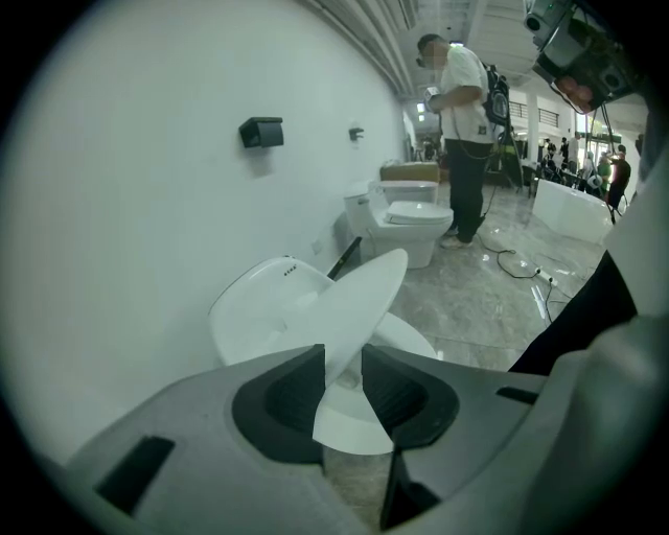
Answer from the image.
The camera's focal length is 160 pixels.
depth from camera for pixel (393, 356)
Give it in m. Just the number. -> 0.078
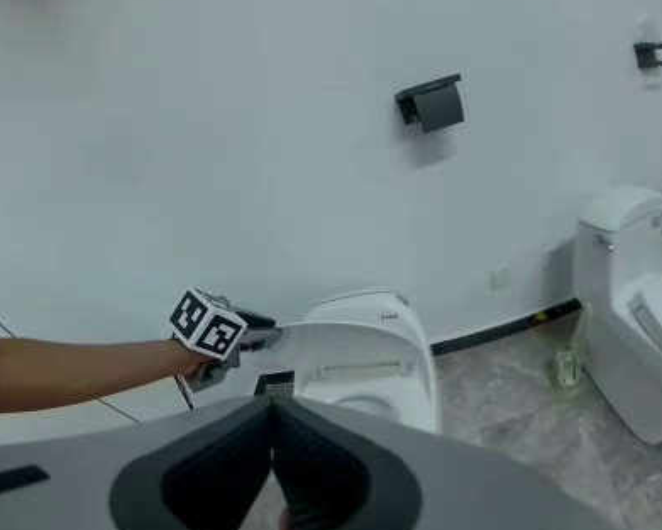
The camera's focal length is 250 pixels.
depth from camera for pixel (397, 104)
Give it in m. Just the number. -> 0.726
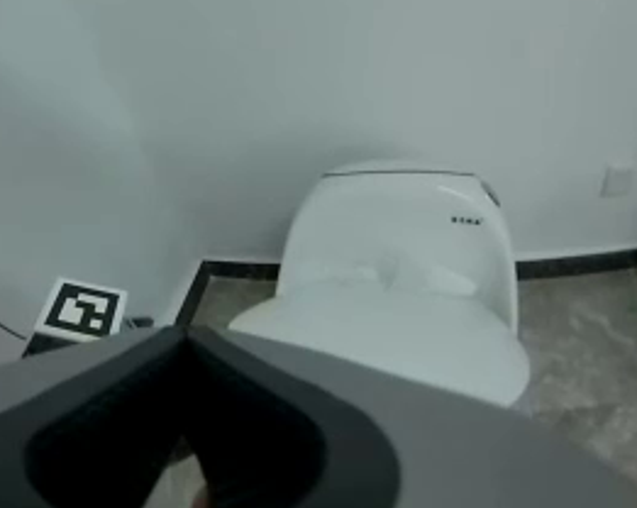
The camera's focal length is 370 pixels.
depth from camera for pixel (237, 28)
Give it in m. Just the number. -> 0.664
